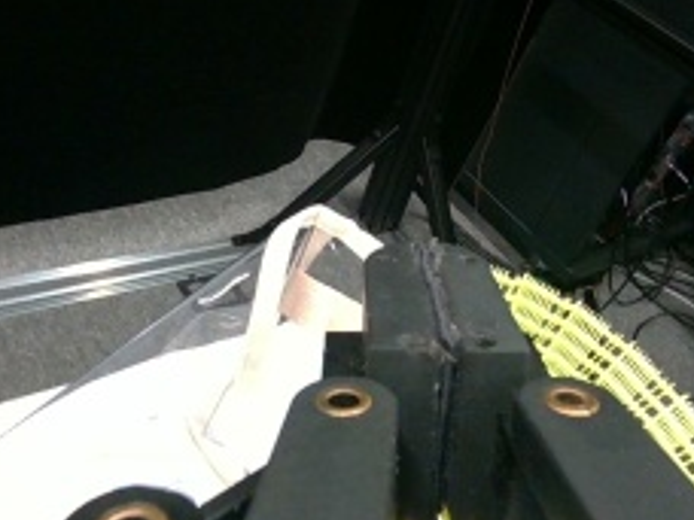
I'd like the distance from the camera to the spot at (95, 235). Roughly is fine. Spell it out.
one hundred thirty-three centimetres
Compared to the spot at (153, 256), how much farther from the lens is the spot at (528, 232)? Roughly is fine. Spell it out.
twenty-eight centimetres
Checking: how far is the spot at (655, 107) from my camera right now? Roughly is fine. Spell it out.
one hundred thirty-two centimetres
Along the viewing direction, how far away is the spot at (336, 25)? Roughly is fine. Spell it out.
one hundred thirty-six centimetres
